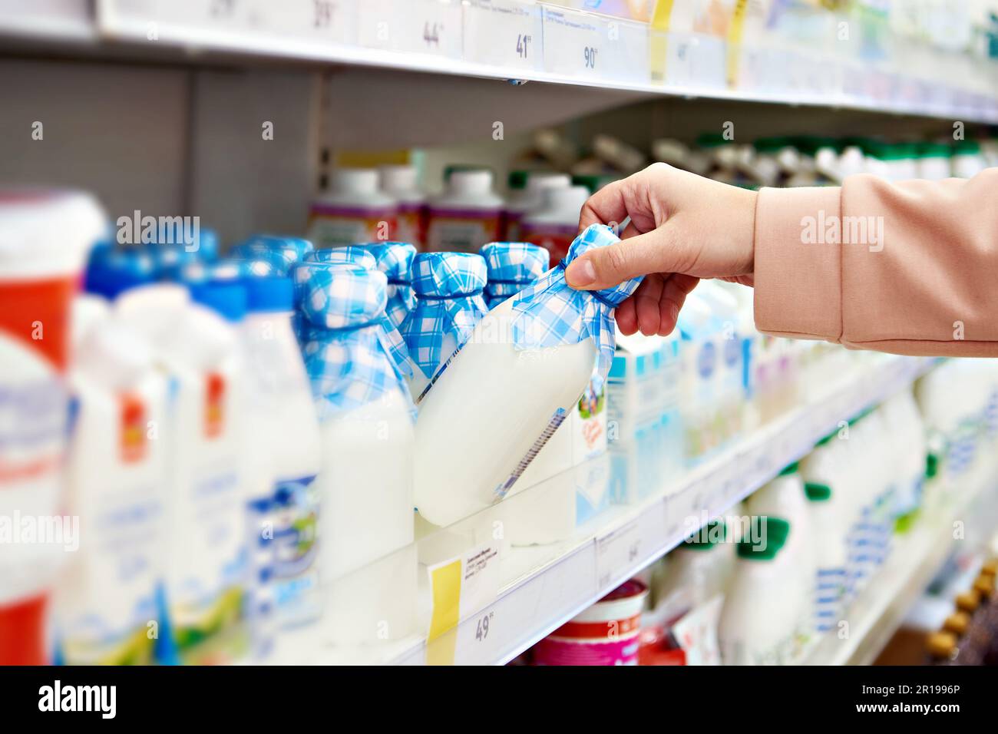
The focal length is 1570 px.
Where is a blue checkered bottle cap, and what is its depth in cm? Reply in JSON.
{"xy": [571, 306], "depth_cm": 94.7}
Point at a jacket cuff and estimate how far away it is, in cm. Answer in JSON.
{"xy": [798, 262], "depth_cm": 107.1}
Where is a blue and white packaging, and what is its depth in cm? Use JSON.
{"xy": [359, 454], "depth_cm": 86.5}
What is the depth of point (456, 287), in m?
0.990
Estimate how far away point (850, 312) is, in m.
1.080
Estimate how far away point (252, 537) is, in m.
0.791
